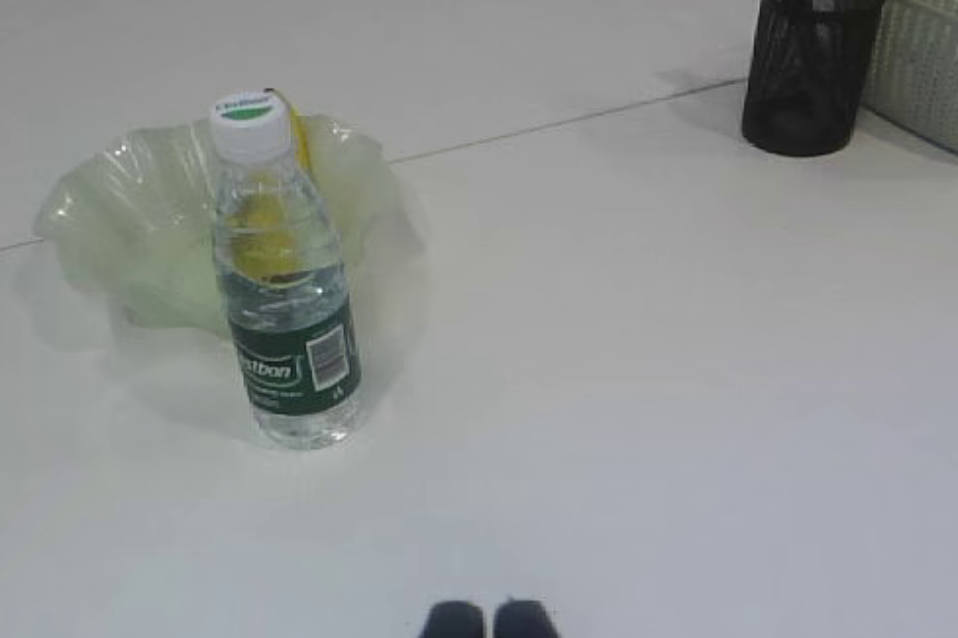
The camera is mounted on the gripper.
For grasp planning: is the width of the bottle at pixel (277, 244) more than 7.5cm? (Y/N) N
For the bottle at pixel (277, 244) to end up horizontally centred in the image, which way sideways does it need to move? Right
